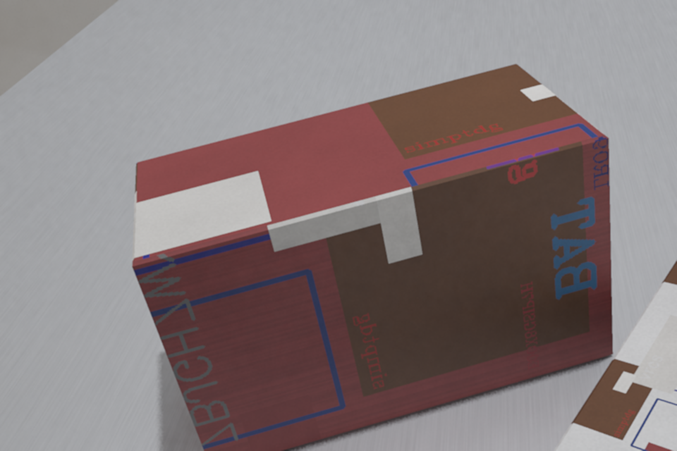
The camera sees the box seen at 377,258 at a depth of 21.4 cm.
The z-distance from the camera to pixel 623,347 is 21.8 cm.
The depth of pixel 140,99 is 52.4 cm.
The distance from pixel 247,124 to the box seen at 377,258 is 25.7 cm.
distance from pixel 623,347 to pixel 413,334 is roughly 5.6 cm
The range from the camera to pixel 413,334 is 22.9 cm.
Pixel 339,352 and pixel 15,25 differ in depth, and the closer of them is pixel 339,352.
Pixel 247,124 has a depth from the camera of 45.5 cm.
